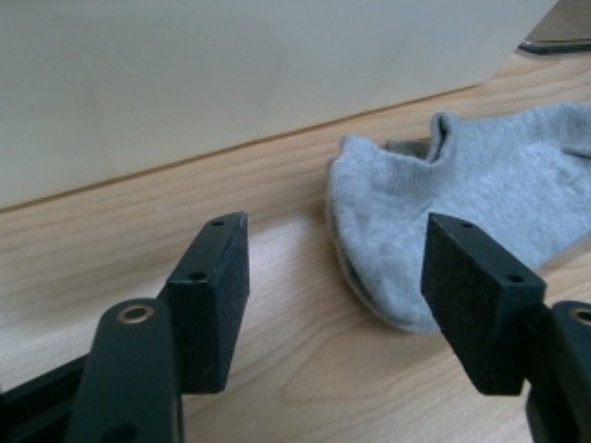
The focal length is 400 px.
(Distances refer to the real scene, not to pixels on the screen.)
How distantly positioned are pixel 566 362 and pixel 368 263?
7.3 cm

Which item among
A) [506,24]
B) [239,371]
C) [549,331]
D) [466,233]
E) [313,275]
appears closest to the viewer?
[549,331]

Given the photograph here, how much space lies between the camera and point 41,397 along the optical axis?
0.199 feet

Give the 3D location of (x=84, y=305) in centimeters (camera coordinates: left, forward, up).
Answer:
(6.3, 11.9, -2.5)

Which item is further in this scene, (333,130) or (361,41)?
(333,130)

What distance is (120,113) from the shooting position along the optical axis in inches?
4.46

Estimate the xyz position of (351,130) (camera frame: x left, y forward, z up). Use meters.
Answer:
(-0.026, 0.188, 0.043)

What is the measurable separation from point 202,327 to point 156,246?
0.070m

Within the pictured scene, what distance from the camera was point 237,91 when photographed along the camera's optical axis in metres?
0.129

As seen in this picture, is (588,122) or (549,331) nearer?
(549,331)

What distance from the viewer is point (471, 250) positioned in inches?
3.16

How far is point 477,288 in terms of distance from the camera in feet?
0.250

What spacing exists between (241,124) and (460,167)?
0.097 meters

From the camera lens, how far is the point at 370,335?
136 millimetres

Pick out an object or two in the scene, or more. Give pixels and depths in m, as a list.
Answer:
- cream box [137, 83]: 0.107 m
- sock [501, 185]: 0.182 m

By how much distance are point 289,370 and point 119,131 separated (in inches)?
3.48

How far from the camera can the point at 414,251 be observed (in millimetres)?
146

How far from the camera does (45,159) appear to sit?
0.115 meters
